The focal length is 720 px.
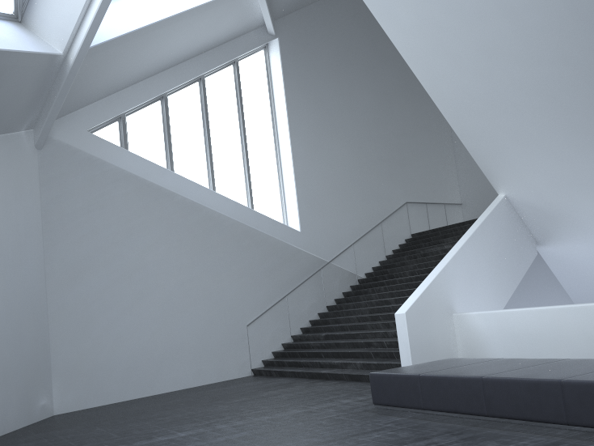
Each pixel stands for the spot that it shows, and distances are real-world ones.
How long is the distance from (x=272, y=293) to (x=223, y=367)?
2531 millimetres

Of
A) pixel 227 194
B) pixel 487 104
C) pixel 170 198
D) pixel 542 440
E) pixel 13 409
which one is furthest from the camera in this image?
pixel 227 194

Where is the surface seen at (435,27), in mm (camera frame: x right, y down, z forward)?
(2580, -3637, 13189)

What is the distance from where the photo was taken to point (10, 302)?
1361 centimetres

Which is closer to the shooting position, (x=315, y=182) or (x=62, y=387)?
(x=62, y=387)

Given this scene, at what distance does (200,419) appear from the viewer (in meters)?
11.6

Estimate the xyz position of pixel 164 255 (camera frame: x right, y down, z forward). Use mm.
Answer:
(-3176, 771, 17383)

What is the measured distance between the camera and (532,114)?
13.7 m

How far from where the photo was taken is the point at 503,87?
1354cm

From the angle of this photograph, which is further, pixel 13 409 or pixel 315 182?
pixel 315 182

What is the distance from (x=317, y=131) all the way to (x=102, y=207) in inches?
306

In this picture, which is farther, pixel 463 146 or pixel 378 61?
pixel 463 146

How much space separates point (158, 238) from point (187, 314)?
6.45 feet

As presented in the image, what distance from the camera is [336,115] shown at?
22.6 m

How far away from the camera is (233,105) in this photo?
20460 millimetres

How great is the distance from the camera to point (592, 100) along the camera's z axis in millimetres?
12222

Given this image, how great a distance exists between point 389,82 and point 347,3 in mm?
3027

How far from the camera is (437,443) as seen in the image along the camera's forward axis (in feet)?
24.7

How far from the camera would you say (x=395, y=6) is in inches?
526

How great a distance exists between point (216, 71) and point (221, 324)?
709 centimetres

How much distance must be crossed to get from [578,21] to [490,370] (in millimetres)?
5705

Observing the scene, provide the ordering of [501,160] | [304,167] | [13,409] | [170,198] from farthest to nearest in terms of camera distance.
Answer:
[304,167] > [170,198] > [501,160] > [13,409]

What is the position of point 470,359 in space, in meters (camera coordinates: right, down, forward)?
(2.44, 1.92, 10.04)
